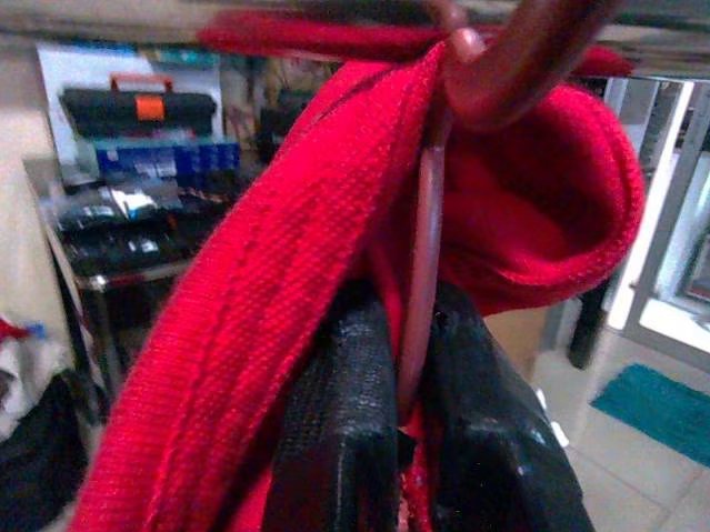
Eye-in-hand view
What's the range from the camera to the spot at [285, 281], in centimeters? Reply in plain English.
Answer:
The camera is separated from the spot at [285, 281] by 6.3 centimeters.
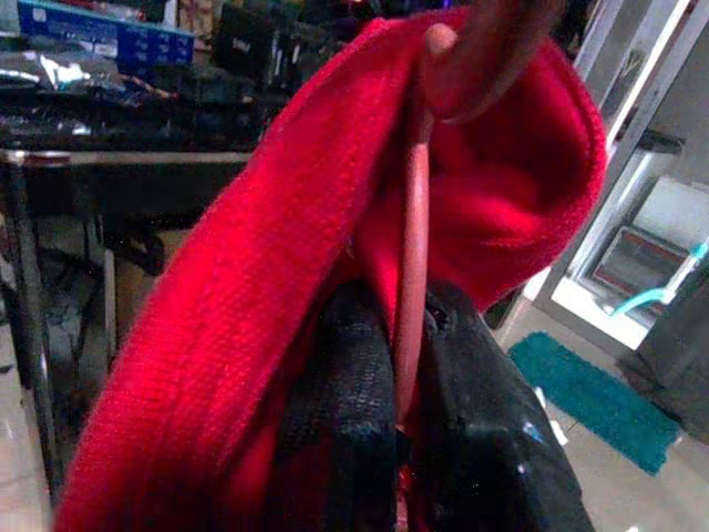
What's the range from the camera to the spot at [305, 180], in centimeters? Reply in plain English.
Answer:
The camera is separated from the spot at [305, 180] by 6.7 centimeters.
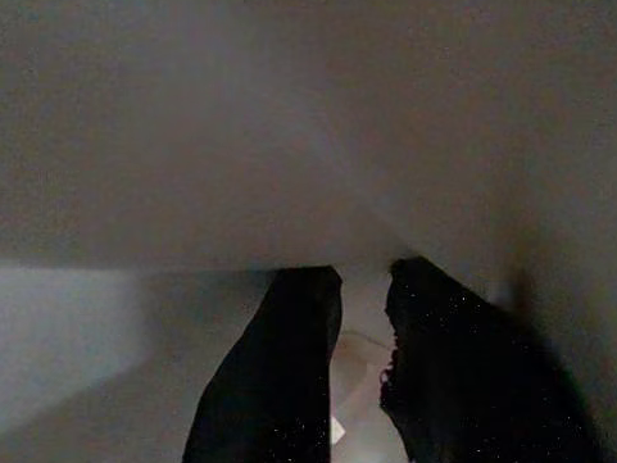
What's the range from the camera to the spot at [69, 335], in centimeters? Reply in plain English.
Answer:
The camera is separated from the spot at [69, 335] by 7.9 centimeters.
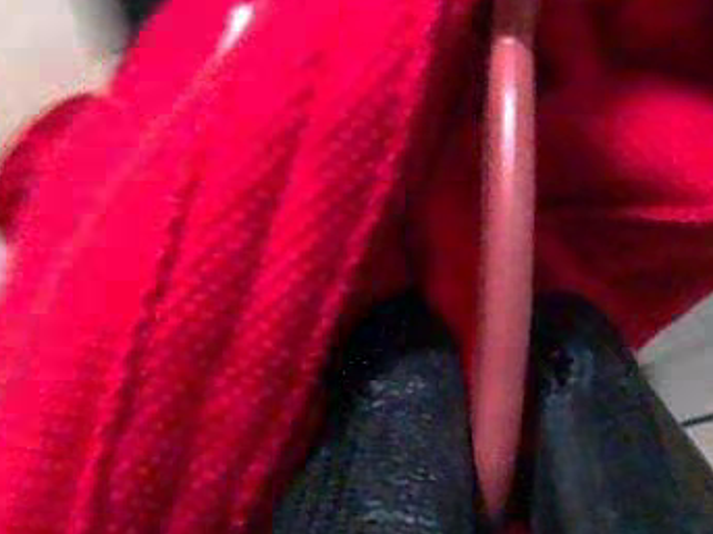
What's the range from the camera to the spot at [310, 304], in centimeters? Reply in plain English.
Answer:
The camera is separated from the spot at [310, 304] by 6.4 centimeters.
